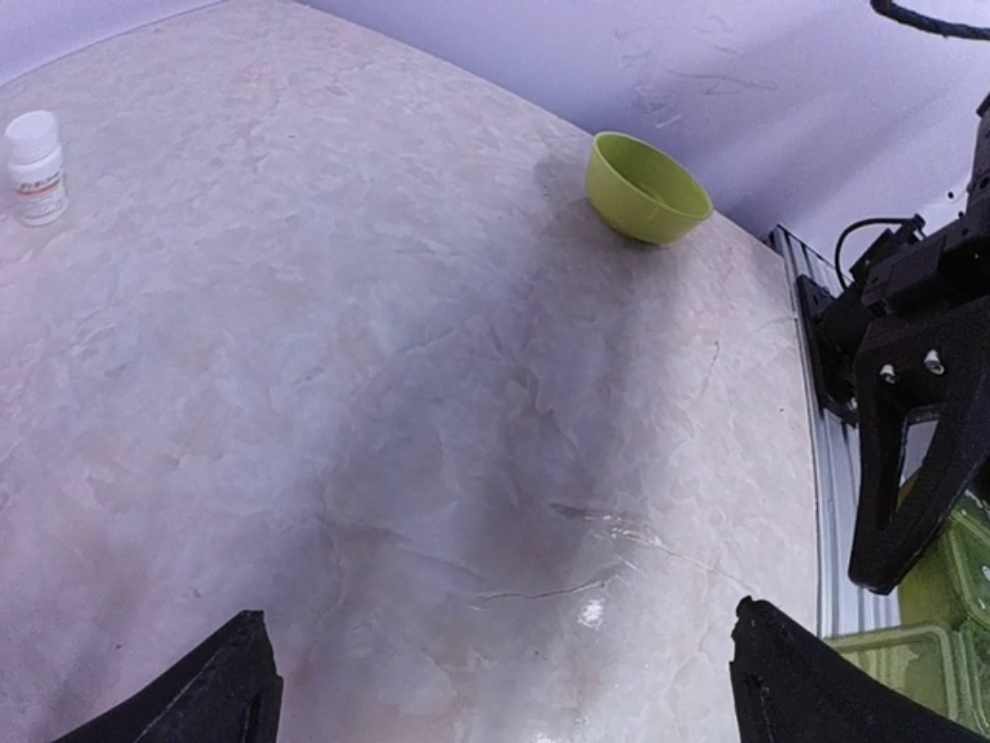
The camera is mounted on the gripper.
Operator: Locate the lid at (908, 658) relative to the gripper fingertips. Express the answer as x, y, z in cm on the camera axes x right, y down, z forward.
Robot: [9.7, 1.7, -0.3]
